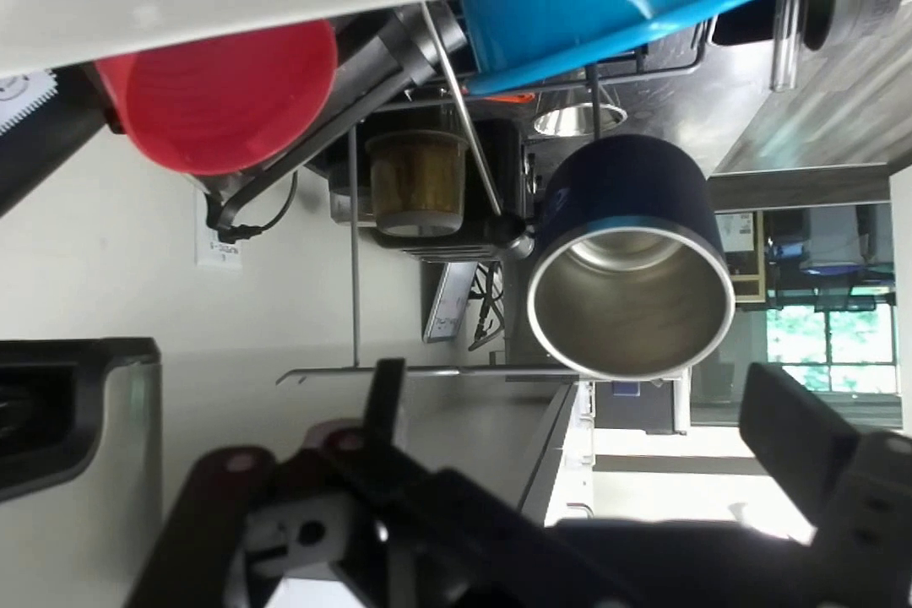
Input: what is distance of the mug to the camera
(in centimeters)
Output: 32.6
Input: So how long's the mug in centimeters?
Output: 12.1
Input: Give me the width of the mug, please. (in centimeters)
Output: 8.6
